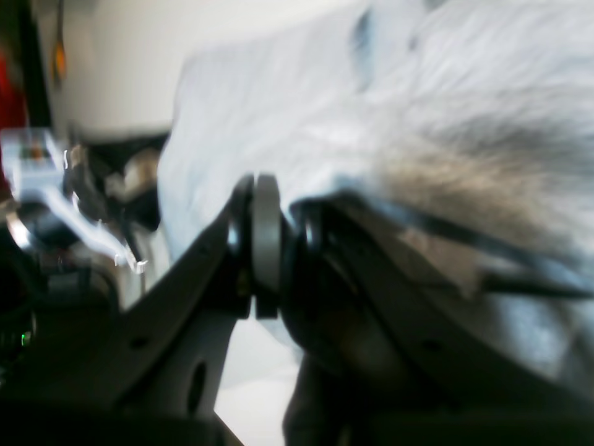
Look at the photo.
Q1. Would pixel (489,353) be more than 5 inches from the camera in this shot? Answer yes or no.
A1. No.

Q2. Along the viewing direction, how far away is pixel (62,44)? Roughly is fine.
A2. 27 inches.

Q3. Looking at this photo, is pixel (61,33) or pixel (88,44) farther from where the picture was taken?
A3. Pixel (61,33).

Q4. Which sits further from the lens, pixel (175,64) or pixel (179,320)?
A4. Pixel (175,64).

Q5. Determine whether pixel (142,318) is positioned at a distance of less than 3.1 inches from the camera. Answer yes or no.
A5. Yes.

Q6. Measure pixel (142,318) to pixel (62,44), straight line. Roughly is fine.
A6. 34 inches.

